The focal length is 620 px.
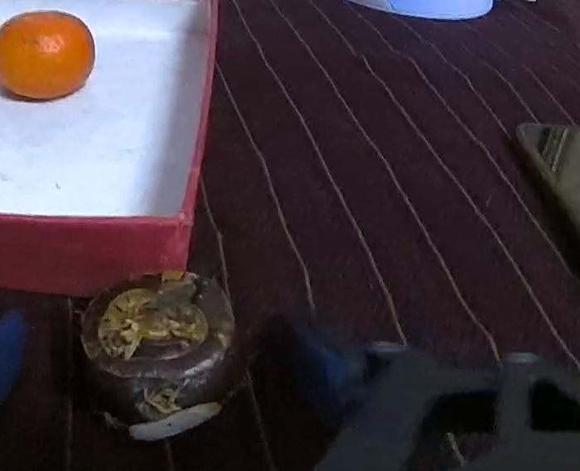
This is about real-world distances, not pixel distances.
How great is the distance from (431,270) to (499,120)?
117 mm

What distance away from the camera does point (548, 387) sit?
85 mm

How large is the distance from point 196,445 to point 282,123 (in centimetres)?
15.4

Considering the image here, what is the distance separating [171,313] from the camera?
5.23 inches

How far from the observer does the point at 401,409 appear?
3.18 inches

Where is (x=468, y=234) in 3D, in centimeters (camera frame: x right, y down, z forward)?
(6.4, 0.1, 21.4)

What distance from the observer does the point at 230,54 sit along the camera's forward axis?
0.296 m

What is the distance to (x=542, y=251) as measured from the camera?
0.212 meters

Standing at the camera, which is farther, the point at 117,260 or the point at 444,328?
the point at 444,328

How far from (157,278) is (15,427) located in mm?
51

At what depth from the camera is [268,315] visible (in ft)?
0.574

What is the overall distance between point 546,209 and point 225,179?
0.127 metres

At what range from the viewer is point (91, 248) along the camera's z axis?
0.501 ft

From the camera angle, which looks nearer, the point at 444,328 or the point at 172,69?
the point at 444,328

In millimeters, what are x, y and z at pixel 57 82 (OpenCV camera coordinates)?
(-92, -61, 232)

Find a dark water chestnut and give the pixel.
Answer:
(164,344)

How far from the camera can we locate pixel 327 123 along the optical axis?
0.846 feet

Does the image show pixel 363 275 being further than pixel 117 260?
Yes
